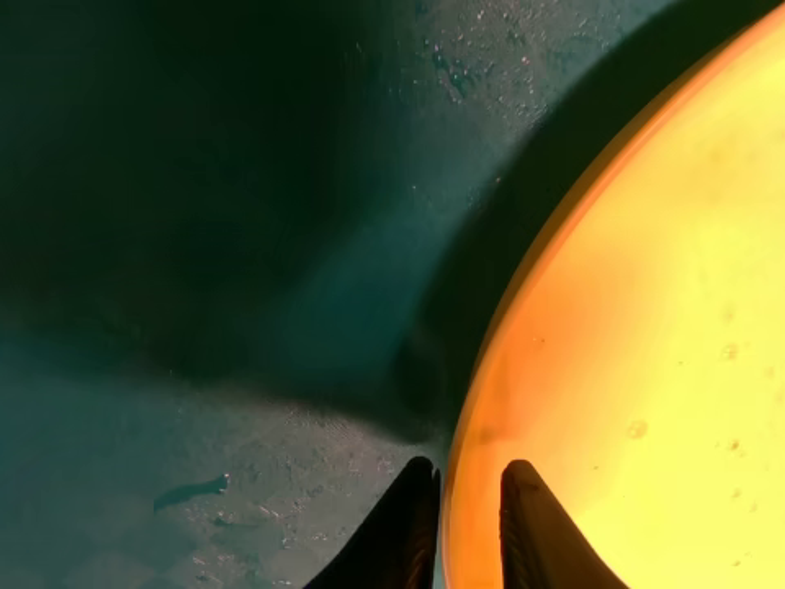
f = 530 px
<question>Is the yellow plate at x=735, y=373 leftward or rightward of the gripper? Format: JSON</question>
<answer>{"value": "right"}</answer>
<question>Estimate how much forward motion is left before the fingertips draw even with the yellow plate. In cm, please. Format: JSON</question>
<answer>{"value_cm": 2.1}</answer>
